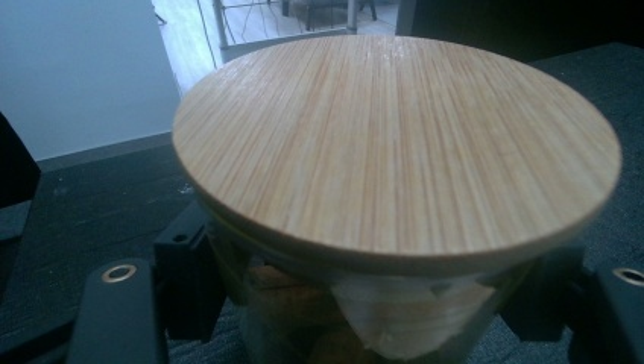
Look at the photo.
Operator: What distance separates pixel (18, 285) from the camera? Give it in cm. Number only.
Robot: 14.4
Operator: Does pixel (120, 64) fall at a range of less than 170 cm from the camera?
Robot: yes
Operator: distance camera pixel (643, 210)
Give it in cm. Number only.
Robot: 16.5
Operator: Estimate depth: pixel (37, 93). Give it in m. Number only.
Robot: 1.205
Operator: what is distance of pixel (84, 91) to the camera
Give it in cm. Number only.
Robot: 127.5
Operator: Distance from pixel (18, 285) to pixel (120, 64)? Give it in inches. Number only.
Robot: 56.1
